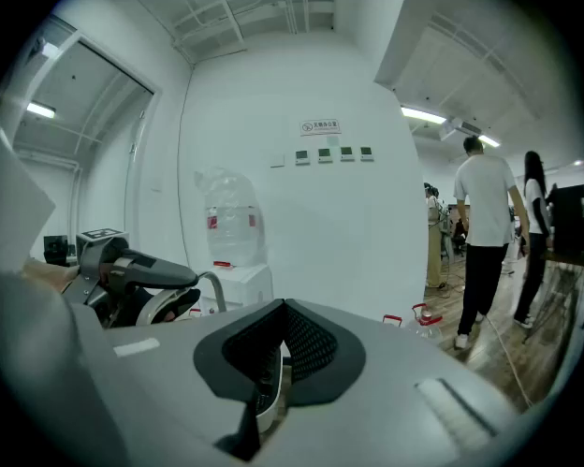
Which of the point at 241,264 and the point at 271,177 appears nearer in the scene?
the point at 241,264

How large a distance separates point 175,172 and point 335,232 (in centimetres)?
123.5

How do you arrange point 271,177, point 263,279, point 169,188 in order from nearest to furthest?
1. point 263,279
2. point 271,177
3. point 169,188

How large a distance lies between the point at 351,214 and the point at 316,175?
28.9cm

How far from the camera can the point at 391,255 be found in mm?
712

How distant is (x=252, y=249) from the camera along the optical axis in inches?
26.34

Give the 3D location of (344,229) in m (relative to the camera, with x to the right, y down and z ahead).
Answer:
(0.288, -0.020, 0.743)

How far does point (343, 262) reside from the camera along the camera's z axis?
0.753 m

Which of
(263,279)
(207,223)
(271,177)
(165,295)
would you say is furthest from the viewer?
(271,177)

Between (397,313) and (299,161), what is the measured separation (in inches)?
44.17

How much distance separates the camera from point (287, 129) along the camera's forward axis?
2.440ft

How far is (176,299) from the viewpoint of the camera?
12.6 cm

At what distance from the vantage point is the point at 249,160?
78.6 cm

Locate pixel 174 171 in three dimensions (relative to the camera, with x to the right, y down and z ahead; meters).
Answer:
(-0.915, -0.481, 0.855)

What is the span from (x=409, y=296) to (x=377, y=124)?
1.092 metres

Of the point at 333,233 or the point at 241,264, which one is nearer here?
the point at 241,264

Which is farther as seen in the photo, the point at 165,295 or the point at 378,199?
the point at 378,199

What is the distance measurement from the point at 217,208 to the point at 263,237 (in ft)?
1.038

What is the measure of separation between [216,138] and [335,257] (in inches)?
43.59

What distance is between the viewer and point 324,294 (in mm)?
778

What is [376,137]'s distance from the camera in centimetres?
67.9

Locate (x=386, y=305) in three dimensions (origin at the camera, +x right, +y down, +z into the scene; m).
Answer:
(0.582, 0.447, 0.728)

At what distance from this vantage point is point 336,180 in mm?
732
